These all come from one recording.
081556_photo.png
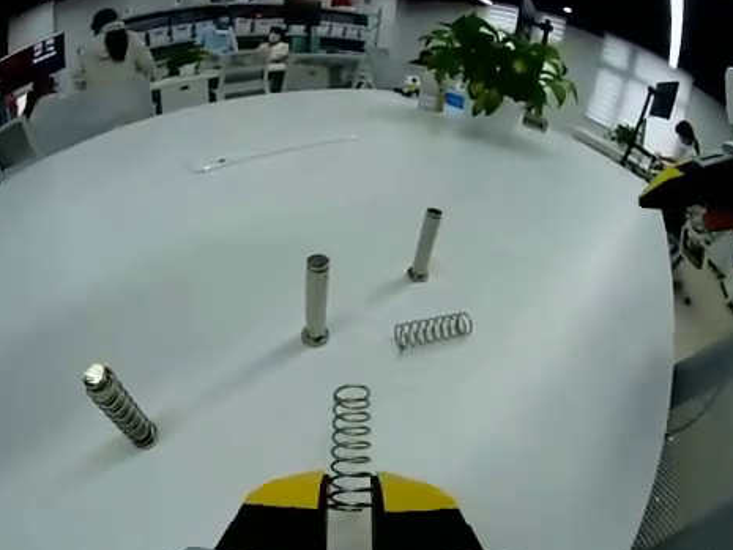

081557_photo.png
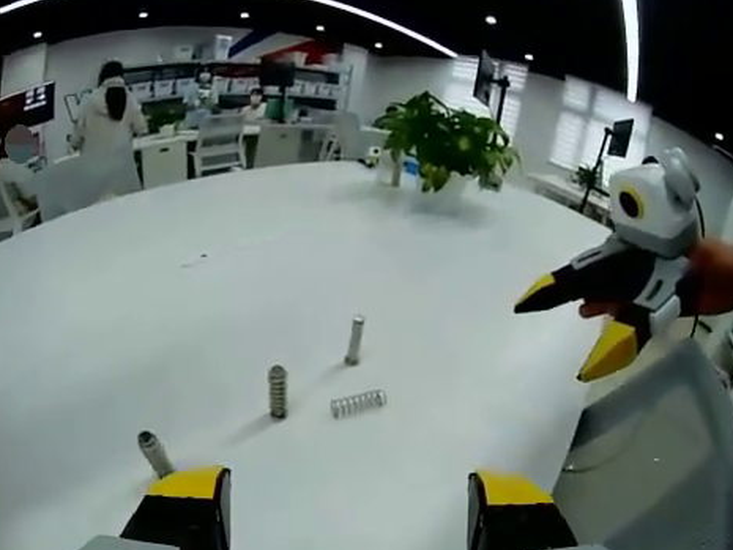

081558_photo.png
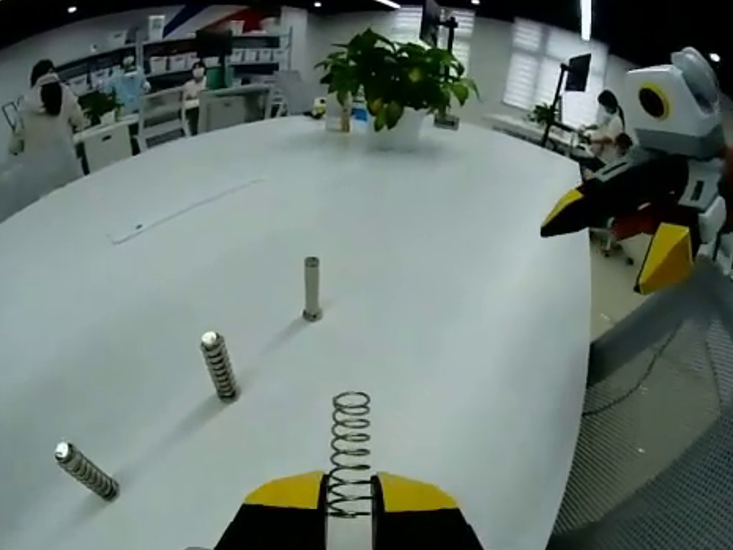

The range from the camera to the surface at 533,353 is 278 millimetres.
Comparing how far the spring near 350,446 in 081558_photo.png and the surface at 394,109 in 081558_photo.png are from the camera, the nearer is the spring near 350,446 in 081558_photo.png.
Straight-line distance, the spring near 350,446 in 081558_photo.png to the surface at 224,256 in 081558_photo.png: 264 millimetres.
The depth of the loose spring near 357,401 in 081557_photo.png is 299 millimetres.
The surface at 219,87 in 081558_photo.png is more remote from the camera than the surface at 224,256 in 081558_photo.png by 2930 millimetres.
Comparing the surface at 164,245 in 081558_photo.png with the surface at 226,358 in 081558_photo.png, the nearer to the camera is the surface at 226,358 in 081558_photo.png.
